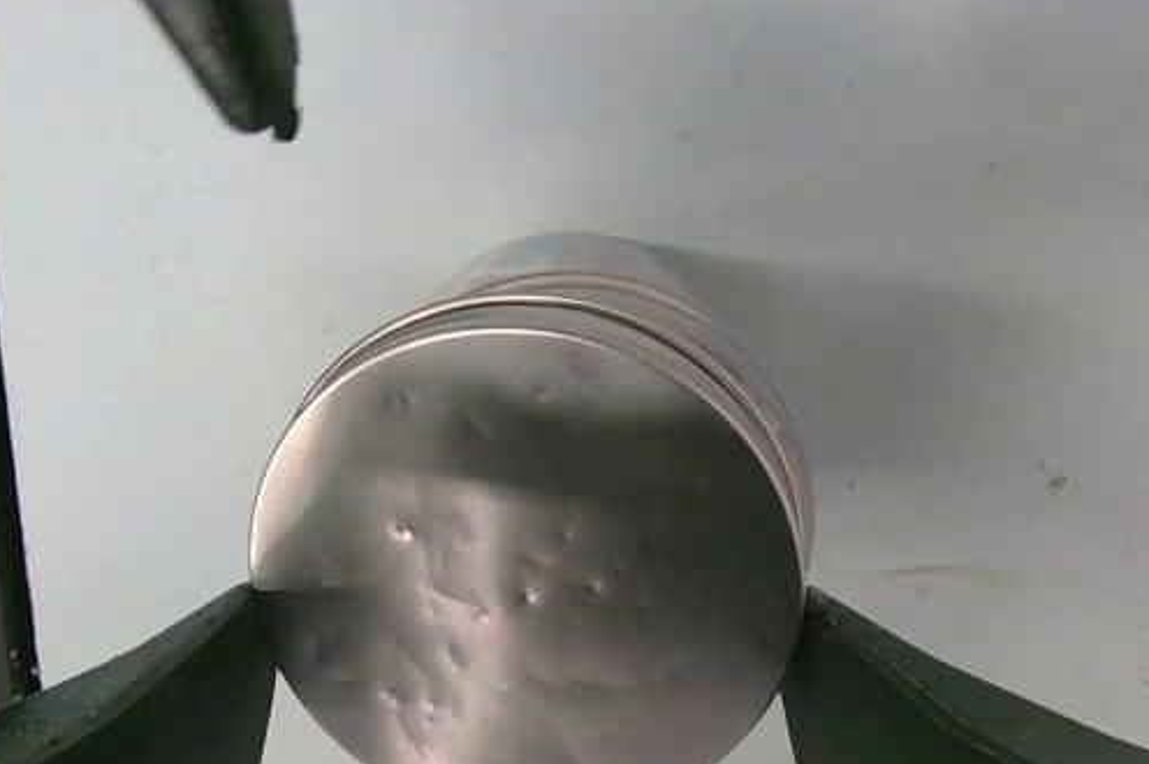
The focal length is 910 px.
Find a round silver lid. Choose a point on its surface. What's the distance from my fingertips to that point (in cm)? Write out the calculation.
Where the fingertips would meet: at (528, 603), depth ≈ 14.9 cm
Round silver lid: at (529, 570), depth ≈ 13.0 cm
Forward = object depth - fingertip depth = 13.0 - 14.9 = -1.9 cm
Right of the fingertips ≈ 0.0 cm
Down from the fingertips ≈ -0.7 cm
Straight-line distance = √(forward² + right² + down²) = √((-1.9)² + 0.0² + (-0.7)²) = 2.0 cm
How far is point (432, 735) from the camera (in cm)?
14.2
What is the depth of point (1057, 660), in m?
0.224
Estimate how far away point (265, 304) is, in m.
0.202
